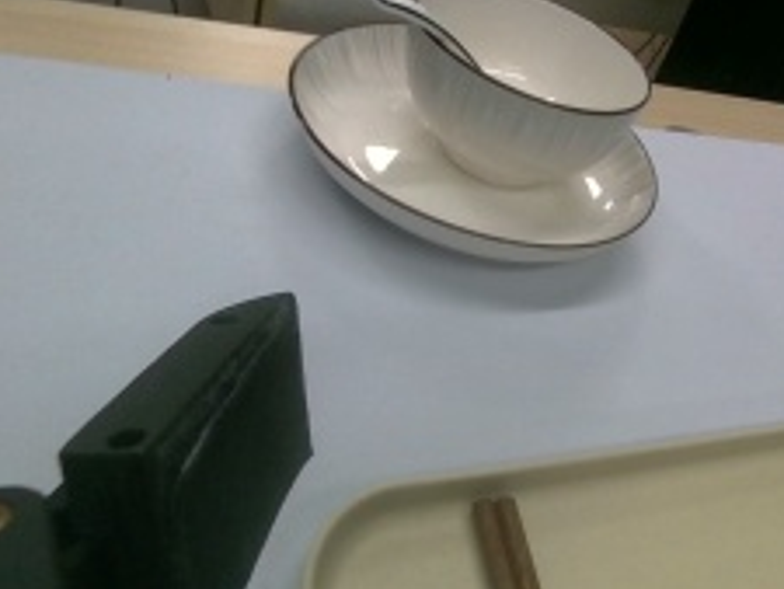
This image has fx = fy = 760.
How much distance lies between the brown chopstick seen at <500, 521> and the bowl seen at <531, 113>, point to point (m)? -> Roughly 0.160 metres.
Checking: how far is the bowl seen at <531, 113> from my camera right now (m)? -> Roughly 0.305 metres.
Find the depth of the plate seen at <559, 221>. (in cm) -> Roughly 35.9 centimetres.
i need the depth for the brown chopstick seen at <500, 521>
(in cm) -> Roughly 23.1 centimetres.
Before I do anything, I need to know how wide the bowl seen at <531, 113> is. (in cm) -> Roughly 10.2 centimetres.
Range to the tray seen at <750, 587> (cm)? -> Roughly 25.1 centimetres.
